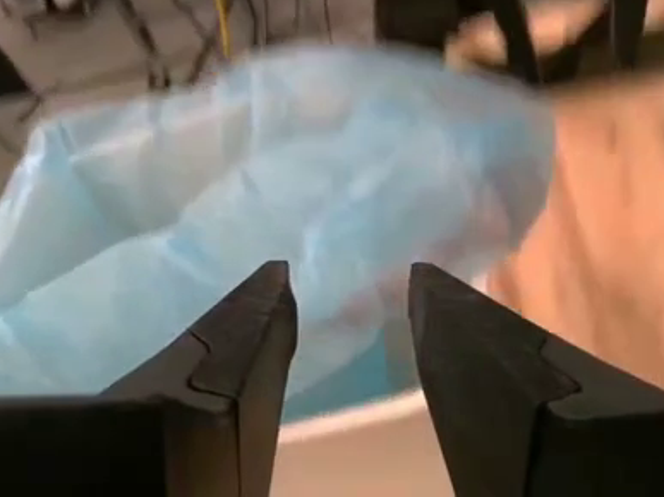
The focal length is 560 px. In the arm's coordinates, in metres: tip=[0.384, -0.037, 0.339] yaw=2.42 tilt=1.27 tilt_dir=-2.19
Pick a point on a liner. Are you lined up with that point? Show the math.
Liner: pixel (251, 206)
Spot straight below the gripper: below the image
Gap right in the image ≈ -0.035 m
Gap up in the image ≈ 0.061 m
Image right, in the arm's axes = (cos(yaw), sin(yaw)) = (cos(2.42), sin(2.42)) = (-0.751, 0.661)
Image up, in the arm's axes = (-sin(yaw), cos(yaw)) = (-0.661, -0.751)
Move = gap right × image right + gap up × image up = -0.035 × (-0.751, 0.661) + 0.061 × (-0.661, -0.751) = (-0.014, -0.069) m
New position = tip + move = (0.384, -0.037) + (-0.014, -0.069) = (0.370, -0.106) m
Distance to move = √((-0.014)² + (-0.069)²) = 0.070 m
Lined up (within 0.02 m)? 0.070 ≥ 0.02, so no
